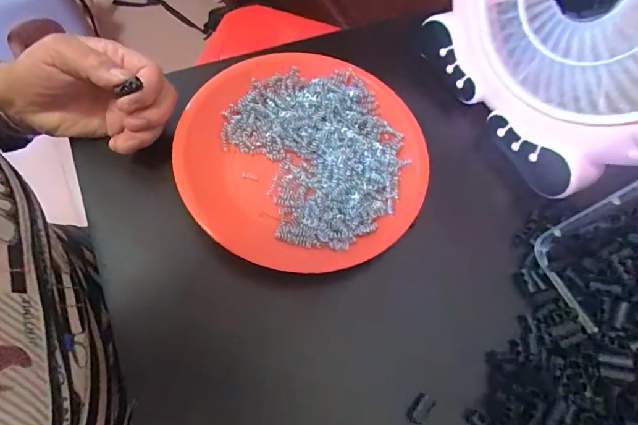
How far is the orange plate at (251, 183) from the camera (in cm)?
32.6
